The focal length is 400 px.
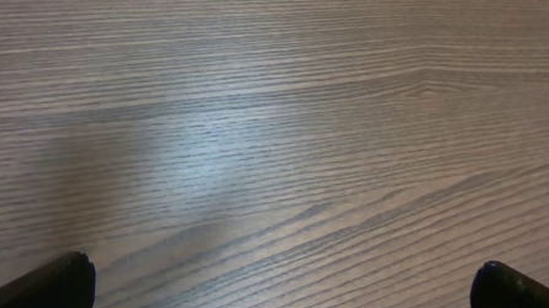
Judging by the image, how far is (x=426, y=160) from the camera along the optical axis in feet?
1.154

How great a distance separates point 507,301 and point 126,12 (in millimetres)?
287

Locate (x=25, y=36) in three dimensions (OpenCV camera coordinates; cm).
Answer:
(-16.6, -7.9, 26.6)

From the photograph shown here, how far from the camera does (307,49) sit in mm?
324

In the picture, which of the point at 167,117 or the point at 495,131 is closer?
the point at 167,117

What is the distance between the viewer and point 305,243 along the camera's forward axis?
0.317m

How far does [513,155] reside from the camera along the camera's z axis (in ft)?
1.248

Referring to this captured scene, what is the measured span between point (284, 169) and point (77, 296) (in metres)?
0.229

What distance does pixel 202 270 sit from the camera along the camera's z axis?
294mm

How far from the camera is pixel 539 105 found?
1.290 feet

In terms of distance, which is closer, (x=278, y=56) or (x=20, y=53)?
(x=20, y=53)

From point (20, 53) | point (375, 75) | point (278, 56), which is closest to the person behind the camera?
point (20, 53)

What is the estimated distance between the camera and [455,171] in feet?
1.182

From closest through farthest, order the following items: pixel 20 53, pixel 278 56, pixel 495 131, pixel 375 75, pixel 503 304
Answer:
1. pixel 503 304
2. pixel 20 53
3. pixel 278 56
4. pixel 375 75
5. pixel 495 131

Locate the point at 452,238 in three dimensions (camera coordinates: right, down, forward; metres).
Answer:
(0.159, 0.075, 0.356)

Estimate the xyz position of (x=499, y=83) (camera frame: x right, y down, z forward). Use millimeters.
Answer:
(219, -69, 379)

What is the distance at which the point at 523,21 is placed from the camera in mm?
392

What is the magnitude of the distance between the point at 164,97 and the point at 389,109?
186 mm

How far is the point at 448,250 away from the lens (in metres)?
0.354

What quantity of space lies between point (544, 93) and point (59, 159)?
44.3 cm

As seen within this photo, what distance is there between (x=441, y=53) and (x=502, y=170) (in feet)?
0.418

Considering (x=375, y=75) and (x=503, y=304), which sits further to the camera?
(x=375, y=75)

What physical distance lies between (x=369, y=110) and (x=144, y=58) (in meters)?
0.184
